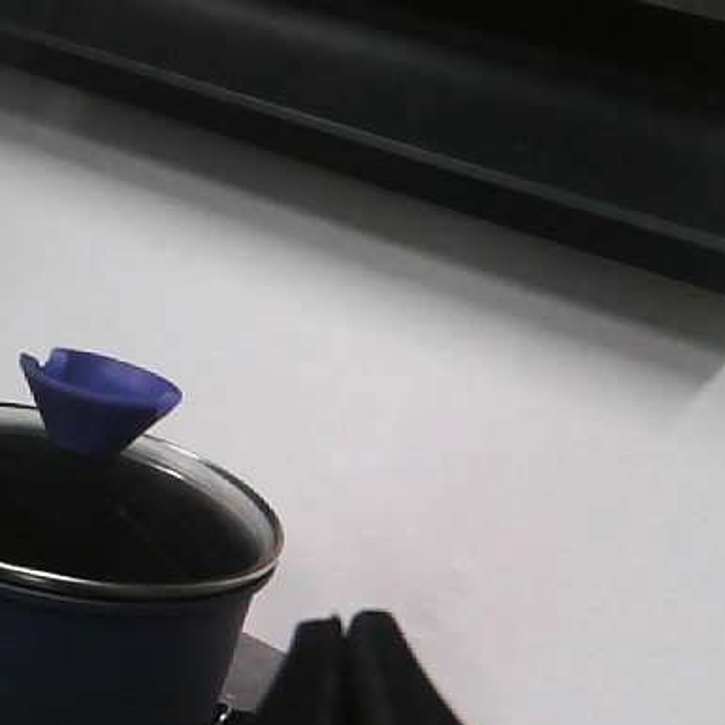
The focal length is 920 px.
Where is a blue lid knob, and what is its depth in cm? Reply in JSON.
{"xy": [98, 396], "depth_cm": 33.9}
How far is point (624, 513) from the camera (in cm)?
53.7
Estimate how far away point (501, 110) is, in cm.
50.9
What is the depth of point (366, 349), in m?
0.577
